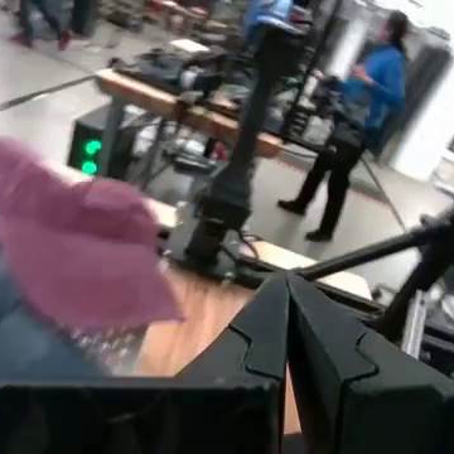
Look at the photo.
### Depth of the brim at x=90, y=279 from the viewer? In inches, please. Leave out the unit.
11.6

### Depth of the hat at x=73, y=231 from the viewer? In inches, please. Leave out the unit.
12.2

### Compute the real length of the brim at x=90, y=279. In inches, please. Leave out the unit.
4.8

